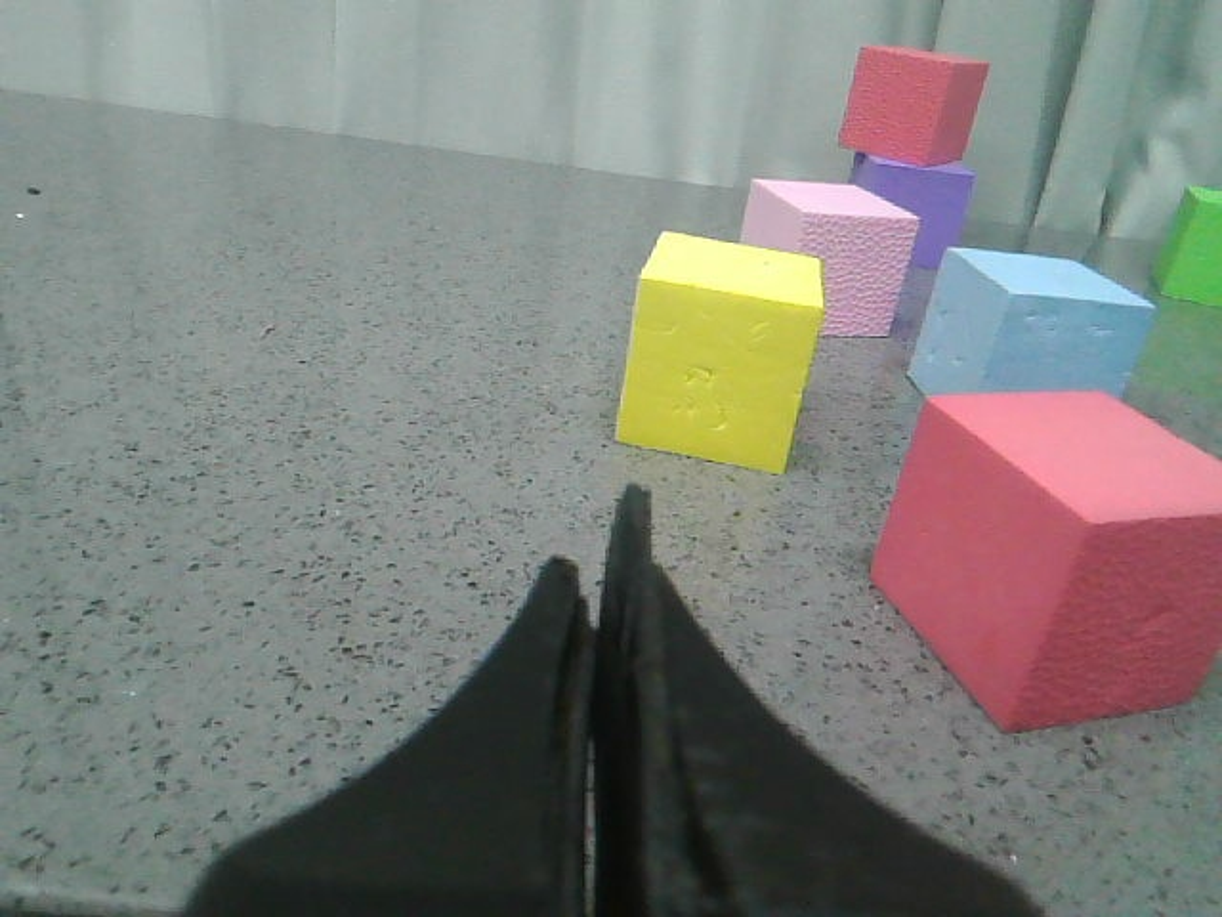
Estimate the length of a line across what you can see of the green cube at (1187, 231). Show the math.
Actual size ≈ 7.1 cm
Edge pixels: (1187, 188), (1187, 298)
Size in pixels = 298 - 188 = 110 px
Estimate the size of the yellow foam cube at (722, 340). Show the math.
Actual size ≈ 7.9 cm
Edge pixels: (699, 457), (742, 246)
Size in pixels = √((742 - 699)² + (457 - 246)²) = 215 px
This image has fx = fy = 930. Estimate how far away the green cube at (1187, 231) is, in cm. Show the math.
Distance = focal length · actual size / size in pixels = 930 · 7.1 / 110 = 60.0 cm
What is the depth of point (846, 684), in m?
0.229
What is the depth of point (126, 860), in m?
0.165
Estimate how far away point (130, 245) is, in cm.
44.5
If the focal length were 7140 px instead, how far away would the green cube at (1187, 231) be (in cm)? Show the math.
Distance = focal length · actual size / size in pixels = 7140 · 7.1 / 110 = 460.9 cm
